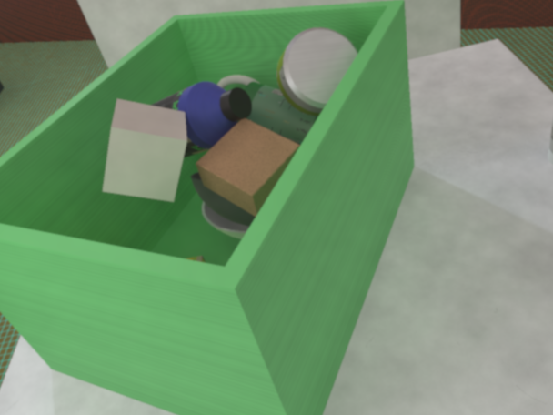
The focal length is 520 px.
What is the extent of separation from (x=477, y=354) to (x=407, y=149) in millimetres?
266

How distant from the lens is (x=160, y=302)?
338mm

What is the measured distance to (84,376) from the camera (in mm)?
525

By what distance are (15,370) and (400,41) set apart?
1.806 ft

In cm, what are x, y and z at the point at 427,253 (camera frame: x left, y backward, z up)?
(-16.4, -56.7, -5.0)

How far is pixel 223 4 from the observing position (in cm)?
104.3

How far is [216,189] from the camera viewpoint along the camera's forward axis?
48.5cm

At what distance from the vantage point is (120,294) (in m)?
0.355

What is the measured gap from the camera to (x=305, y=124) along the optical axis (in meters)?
0.547

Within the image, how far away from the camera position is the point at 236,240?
2.116ft

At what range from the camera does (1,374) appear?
1668 millimetres

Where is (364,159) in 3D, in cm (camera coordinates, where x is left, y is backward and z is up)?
(-8.1, -48.1, 4.4)

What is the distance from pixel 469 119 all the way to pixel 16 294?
60.9cm

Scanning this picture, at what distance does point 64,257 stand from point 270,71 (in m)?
0.394

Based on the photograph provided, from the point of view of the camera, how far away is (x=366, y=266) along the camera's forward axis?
20.87 inches

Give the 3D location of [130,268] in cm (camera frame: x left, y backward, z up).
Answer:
(9.2, -32.3, -3.9)
